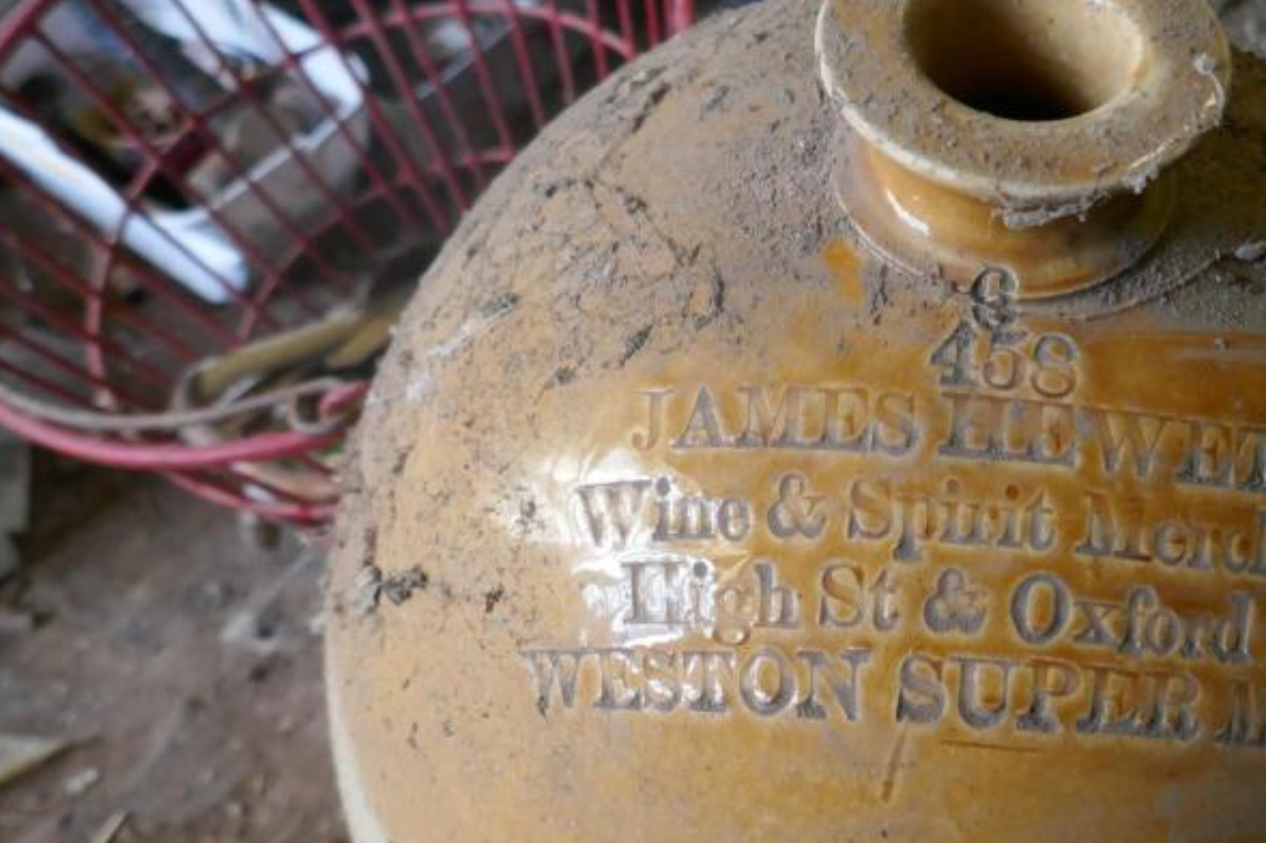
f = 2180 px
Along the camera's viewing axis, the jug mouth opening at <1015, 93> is 0.443 m out.
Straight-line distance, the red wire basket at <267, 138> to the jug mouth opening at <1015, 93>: 0.578 m.
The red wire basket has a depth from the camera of 0.942 m.
